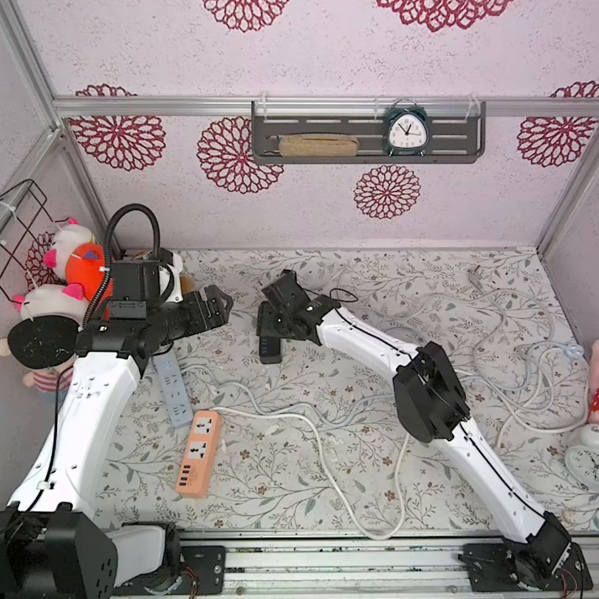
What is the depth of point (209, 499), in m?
0.83
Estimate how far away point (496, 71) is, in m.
0.91
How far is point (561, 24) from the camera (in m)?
0.84
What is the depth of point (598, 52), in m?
0.89
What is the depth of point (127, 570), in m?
0.55
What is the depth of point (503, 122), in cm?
100.3
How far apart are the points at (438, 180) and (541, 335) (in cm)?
45.0
